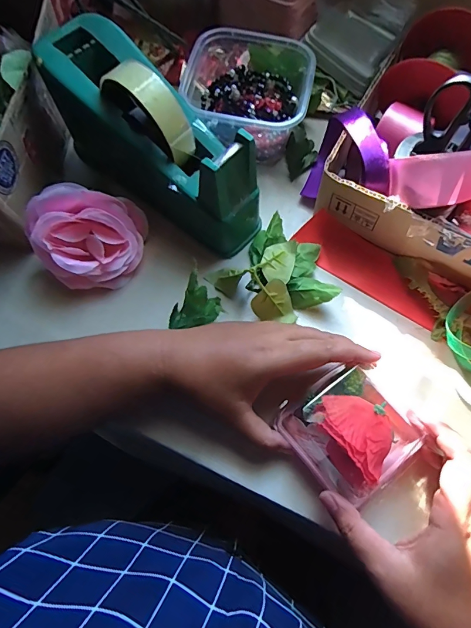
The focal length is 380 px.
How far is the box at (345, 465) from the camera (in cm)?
28.4
